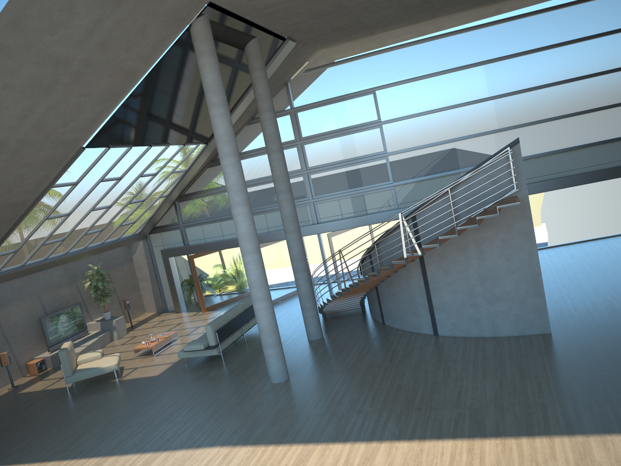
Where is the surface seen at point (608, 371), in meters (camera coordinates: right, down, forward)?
(4.45, 2.06, 8.02)

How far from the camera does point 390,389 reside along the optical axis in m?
9.00

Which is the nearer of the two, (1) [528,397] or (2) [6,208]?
(1) [528,397]

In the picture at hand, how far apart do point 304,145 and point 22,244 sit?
26.0 feet

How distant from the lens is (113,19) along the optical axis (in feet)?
26.7

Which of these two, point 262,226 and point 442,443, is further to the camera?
point 262,226

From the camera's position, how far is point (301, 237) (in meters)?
12.4

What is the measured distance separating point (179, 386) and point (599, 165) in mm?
12104

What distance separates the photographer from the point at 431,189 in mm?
15258

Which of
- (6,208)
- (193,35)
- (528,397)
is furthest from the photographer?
(6,208)

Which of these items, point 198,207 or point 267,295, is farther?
point 198,207

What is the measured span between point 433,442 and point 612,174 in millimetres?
10443

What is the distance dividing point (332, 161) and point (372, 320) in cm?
512

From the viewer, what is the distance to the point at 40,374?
14.6 metres

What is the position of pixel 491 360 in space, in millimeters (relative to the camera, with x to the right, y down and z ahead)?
(3130, 2197, 9299)

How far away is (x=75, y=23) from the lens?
7.65 m

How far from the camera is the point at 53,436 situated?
10061 mm

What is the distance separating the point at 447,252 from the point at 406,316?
6.30 feet

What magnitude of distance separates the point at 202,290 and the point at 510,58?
11.7 meters

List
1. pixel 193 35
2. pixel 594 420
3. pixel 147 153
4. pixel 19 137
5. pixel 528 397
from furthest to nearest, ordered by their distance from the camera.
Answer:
1. pixel 147 153
2. pixel 193 35
3. pixel 19 137
4. pixel 528 397
5. pixel 594 420

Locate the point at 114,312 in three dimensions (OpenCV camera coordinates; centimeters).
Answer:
(-673, 274, 1845)

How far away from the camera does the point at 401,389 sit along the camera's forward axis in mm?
8909

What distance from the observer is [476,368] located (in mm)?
9087
